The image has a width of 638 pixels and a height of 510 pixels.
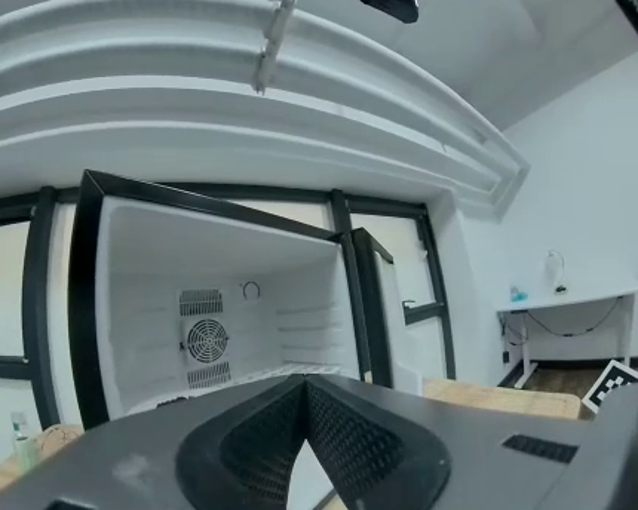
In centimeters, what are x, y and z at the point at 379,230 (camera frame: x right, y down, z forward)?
(42.8, -17.5, 157.8)

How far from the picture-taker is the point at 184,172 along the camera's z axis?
37.58 inches

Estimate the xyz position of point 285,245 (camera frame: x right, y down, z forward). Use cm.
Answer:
(-5.2, -1.5, 34.4)

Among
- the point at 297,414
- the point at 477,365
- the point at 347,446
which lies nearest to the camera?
the point at 347,446

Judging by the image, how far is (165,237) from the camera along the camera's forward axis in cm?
21.8

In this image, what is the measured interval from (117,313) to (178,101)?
0.961 meters

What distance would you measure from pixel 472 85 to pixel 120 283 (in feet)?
9.773

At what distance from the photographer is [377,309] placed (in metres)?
0.399

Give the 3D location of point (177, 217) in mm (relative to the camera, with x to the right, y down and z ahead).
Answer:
(-137, -38, 192)

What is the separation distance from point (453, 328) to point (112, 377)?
6.609ft

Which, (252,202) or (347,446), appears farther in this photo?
(252,202)

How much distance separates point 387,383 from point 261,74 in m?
1.066

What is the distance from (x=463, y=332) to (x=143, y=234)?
1992 mm

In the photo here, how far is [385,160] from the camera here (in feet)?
4.420

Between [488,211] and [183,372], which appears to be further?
[488,211]

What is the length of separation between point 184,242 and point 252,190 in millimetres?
1038

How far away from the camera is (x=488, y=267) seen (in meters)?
1.703

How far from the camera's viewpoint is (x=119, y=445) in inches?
1.46

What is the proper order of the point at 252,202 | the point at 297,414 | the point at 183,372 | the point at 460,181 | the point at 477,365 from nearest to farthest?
the point at 297,414 → the point at 183,372 → the point at 252,202 → the point at 477,365 → the point at 460,181

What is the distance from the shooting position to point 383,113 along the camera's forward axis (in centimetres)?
105.4

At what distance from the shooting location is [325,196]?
1426 millimetres

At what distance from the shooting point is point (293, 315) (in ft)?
1.566

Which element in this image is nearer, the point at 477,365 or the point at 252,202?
the point at 252,202
